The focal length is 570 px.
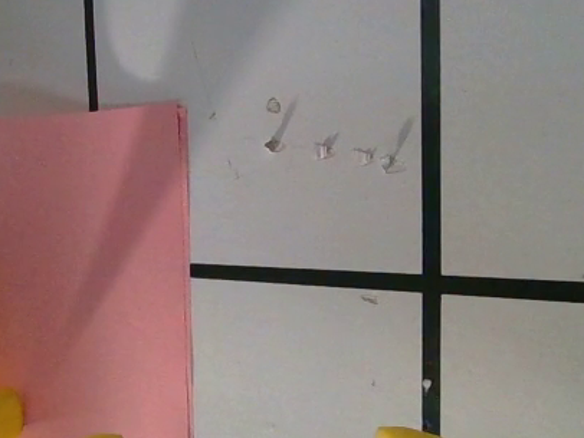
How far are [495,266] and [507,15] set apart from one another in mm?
48

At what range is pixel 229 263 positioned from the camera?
14.7cm

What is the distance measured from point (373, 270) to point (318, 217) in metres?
0.018

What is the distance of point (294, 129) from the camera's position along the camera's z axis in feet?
0.448

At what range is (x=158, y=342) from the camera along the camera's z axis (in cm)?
16.0

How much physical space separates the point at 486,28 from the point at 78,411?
0.158 metres

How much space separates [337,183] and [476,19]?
43mm

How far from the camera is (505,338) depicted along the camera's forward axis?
11.7 cm

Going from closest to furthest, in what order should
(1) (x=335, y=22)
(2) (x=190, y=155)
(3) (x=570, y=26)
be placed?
(3) (x=570, y=26), (1) (x=335, y=22), (2) (x=190, y=155)

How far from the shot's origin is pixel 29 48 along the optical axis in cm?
18.0

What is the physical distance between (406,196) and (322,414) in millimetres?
56

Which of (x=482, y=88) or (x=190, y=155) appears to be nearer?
(x=482, y=88)

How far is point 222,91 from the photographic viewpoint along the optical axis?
0.479ft

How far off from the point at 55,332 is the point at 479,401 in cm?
13.0

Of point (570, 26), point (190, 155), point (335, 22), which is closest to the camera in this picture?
point (570, 26)

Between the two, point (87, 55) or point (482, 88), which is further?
point (87, 55)

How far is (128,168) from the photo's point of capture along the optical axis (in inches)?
6.36

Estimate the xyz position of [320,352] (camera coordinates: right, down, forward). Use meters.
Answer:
(0.007, 0.032, 0.136)

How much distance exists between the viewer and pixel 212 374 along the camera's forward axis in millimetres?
152

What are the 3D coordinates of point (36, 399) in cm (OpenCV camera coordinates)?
(-8.6, 6.1, 18.1)

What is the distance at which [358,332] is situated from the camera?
13.1 centimetres

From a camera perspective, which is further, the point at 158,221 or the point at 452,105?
the point at 158,221

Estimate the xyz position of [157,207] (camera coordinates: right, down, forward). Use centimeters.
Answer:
(-3.8, -0.3, 15.7)
